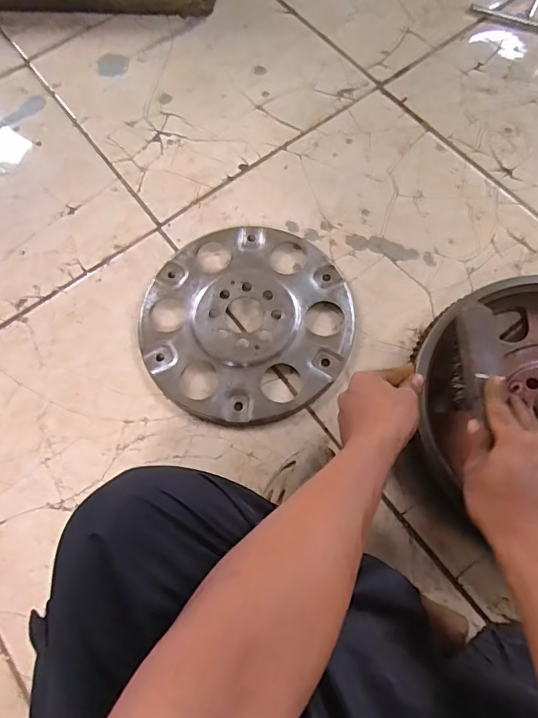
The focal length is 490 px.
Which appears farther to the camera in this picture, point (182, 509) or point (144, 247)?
point (144, 247)

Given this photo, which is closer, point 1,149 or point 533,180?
point 533,180

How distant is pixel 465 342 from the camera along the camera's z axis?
0.532 metres

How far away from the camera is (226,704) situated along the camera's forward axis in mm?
239

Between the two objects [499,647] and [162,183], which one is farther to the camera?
[162,183]

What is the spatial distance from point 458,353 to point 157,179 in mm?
471

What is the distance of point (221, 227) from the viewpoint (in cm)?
67.4

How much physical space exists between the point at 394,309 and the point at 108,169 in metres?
0.449

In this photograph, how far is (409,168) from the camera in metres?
0.694

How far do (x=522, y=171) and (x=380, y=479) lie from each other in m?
0.523

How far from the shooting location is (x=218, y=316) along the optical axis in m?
0.620

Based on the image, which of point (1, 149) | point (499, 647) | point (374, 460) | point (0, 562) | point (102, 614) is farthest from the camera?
point (1, 149)

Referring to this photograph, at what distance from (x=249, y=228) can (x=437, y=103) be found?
0.343m

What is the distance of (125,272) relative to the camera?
652 mm

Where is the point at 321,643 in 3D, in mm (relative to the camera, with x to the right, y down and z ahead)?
(31, 165, 287)

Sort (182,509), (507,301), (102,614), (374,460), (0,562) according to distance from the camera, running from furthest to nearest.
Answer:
(507,301) > (0,562) > (374,460) > (182,509) > (102,614)

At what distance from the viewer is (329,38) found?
30.47 inches

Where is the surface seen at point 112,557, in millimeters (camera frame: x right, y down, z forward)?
(-96, 122, 304)

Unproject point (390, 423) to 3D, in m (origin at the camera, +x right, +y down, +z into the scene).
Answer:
(0.106, 0.056, 0.433)

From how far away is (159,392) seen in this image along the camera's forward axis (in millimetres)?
601

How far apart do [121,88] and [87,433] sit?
53.8 centimetres

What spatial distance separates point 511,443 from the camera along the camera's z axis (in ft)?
1.370

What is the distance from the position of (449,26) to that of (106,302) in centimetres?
67.7
